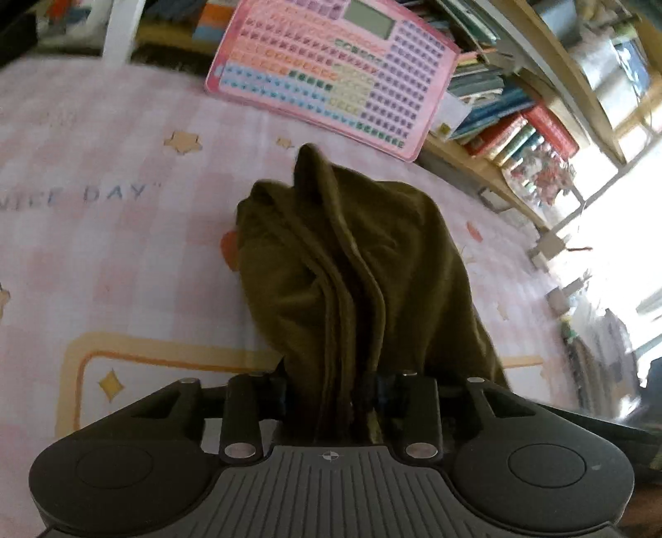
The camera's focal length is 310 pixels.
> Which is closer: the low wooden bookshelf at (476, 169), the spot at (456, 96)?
spot at (456, 96)
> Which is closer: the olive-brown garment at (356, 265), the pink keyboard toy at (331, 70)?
olive-brown garment
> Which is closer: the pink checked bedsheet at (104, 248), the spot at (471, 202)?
pink checked bedsheet at (104, 248)
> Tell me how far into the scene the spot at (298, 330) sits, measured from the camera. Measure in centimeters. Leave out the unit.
13.8
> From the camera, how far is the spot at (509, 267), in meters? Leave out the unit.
0.439
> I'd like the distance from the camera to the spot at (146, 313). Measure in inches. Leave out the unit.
5.9
